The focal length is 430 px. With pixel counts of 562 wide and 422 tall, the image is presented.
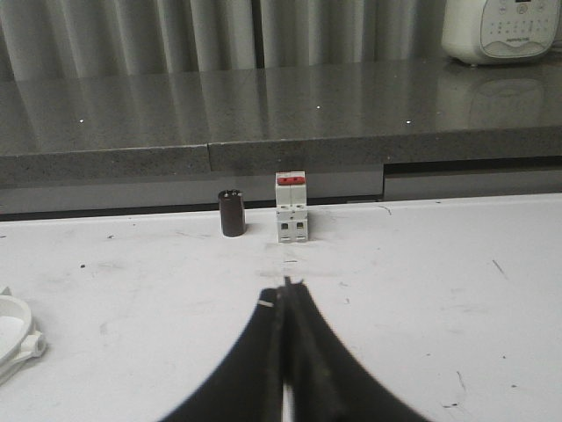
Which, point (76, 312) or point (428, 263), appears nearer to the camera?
point (76, 312)

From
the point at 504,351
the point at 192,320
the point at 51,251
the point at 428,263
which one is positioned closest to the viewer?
the point at 504,351

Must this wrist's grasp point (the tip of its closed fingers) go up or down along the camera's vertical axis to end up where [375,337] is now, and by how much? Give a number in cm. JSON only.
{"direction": "down", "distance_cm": 8.2}

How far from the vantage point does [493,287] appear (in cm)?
41.2

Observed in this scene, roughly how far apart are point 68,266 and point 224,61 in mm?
701

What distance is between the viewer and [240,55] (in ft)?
3.398

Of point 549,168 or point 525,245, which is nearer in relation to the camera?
point 525,245

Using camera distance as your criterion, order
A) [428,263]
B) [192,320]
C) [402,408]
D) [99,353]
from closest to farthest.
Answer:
[402,408], [99,353], [192,320], [428,263]

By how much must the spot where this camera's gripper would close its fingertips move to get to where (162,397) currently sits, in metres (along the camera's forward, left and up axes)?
(0.207, 0.088, -0.114)

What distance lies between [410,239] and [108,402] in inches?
13.58

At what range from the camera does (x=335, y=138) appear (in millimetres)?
551

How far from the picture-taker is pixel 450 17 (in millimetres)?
954

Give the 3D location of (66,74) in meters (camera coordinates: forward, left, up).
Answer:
(1.058, 0.514, 0.307)

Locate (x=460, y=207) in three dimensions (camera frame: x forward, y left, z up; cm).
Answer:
(56.0, -23.5, -0.8)

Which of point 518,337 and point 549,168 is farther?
point 549,168

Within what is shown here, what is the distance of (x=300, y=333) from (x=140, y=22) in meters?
1.061

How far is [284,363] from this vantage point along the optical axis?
0.085 meters

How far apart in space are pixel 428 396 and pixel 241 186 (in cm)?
35.7

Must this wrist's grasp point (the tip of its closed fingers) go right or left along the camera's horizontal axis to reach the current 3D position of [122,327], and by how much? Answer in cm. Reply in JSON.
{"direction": "left", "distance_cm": 14.5}

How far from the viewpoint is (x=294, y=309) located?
0.318 feet

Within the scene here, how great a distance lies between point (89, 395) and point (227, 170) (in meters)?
0.316

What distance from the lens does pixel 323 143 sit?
0.553 m

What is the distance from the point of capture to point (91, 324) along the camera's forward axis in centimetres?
40.5

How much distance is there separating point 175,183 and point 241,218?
11.9cm

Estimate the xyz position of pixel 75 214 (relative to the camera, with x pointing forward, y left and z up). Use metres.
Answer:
(0.611, 0.285, -0.018)

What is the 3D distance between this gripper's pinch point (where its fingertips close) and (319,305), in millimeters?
298

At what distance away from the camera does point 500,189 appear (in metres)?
0.582
